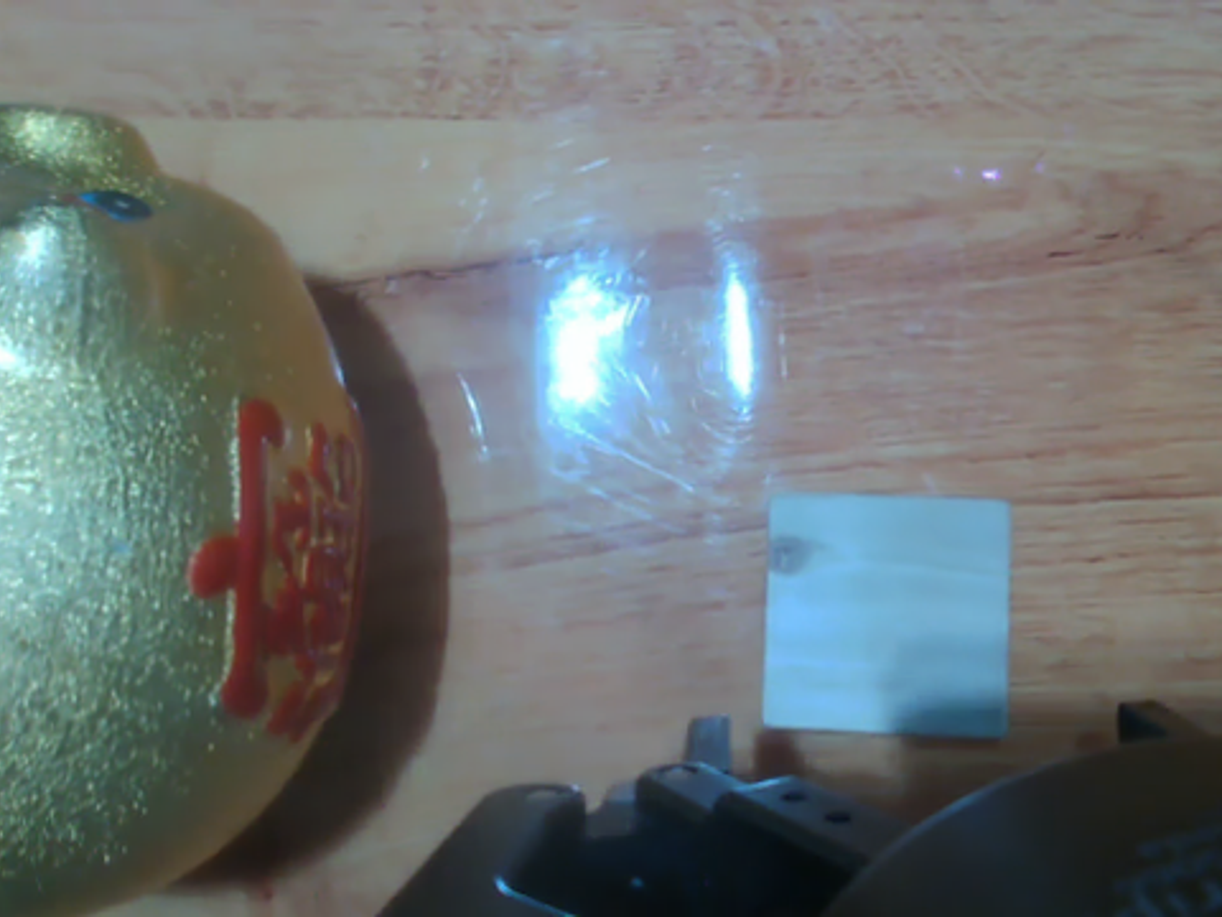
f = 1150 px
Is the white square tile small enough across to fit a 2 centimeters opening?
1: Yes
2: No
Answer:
2
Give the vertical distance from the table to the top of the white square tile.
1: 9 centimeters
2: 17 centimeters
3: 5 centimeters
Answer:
3
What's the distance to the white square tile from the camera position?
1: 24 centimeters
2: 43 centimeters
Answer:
1
